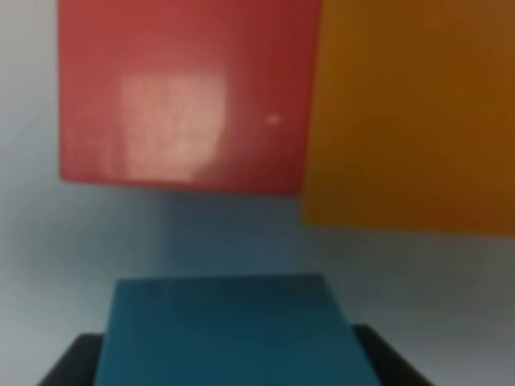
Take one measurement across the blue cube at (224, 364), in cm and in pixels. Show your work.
Actual size ≈ 4.1 cm
Opposite edges: (98, 364), (370, 364)
Size in pixels = 370 - 98 = 272 px
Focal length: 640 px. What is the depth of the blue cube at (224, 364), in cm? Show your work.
Distance from the camera = focal length · actual size / size in pixels = 640 · 4.1 / 272 = 9.6 cm
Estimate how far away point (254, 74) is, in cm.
9.9
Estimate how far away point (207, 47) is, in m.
0.099
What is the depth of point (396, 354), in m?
0.103
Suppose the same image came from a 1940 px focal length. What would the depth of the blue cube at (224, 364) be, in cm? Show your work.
Distance from the camera = focal length · actual size / size in pixels = 1940 · 4.1 / 272 = 29.2 cm
